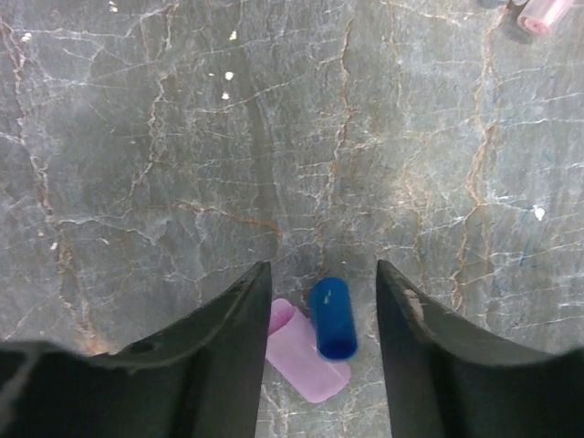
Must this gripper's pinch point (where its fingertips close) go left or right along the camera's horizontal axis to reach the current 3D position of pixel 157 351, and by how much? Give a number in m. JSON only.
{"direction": "left", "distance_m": 0.036}

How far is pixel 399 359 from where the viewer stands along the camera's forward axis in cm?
9.8

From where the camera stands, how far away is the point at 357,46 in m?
0.14

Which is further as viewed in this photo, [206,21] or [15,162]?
[15,162]

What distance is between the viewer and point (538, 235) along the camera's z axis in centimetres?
15.3

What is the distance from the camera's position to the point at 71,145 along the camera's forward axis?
159mm

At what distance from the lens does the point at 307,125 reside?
148 mm

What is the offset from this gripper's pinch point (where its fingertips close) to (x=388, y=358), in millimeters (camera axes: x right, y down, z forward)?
(17, 23, -33)

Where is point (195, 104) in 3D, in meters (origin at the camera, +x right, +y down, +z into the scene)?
(-0.035, -0.042, 0.150)

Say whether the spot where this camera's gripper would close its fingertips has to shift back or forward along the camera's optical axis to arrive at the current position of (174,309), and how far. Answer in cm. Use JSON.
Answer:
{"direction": "forward", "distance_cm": 2.8}

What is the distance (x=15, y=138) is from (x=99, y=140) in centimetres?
3.2

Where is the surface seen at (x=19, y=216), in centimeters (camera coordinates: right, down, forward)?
(-11.0, -0.1, 17.0)

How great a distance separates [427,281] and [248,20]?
0.12m

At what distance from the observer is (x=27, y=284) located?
0.18 m

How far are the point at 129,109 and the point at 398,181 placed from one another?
0.345 ft

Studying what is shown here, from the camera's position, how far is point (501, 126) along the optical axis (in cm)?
14.2

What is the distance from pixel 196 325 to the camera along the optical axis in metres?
0.09

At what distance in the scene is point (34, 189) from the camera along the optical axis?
0.543ft

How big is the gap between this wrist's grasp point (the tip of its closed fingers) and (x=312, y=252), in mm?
16

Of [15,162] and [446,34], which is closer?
[446,34]

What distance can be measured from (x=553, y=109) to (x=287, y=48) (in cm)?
10.1

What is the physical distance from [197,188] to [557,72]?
0.14m

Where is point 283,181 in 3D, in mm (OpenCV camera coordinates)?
(-3, -15, 156)

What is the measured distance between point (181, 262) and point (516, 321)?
0.484ft
